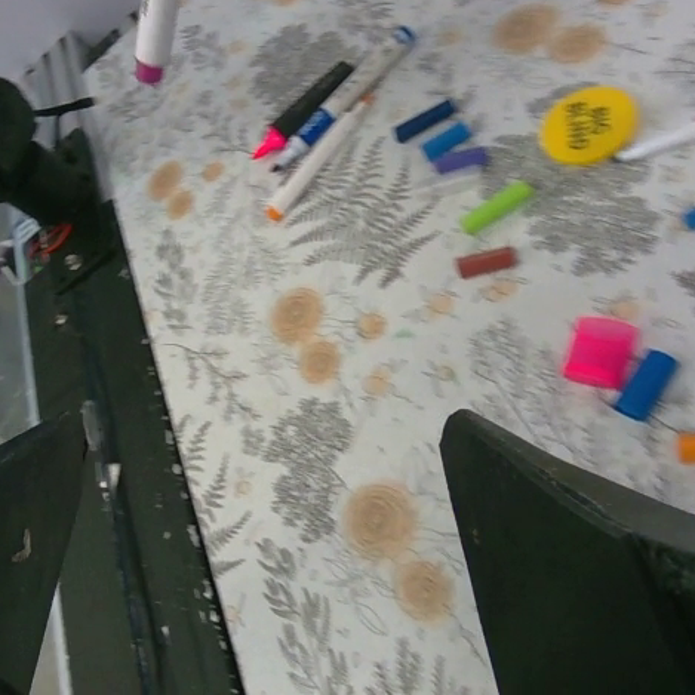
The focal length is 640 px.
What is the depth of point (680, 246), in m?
0.31
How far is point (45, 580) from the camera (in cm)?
12.1
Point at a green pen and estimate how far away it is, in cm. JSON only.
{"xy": [511, 197], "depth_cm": 36.3}
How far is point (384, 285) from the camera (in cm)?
39.7
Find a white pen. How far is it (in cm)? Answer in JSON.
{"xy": [301, 177], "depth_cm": 45.8}
